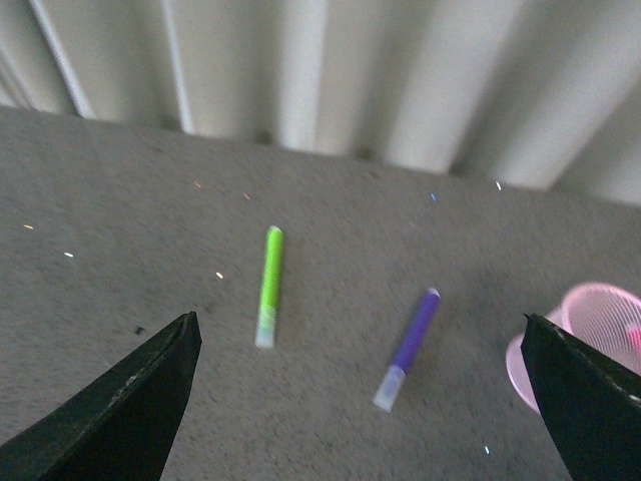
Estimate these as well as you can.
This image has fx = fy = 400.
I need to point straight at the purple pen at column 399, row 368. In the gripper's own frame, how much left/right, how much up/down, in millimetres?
right by 62 mm and down by 203 mm

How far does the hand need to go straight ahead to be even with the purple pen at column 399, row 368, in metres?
~0.177 m

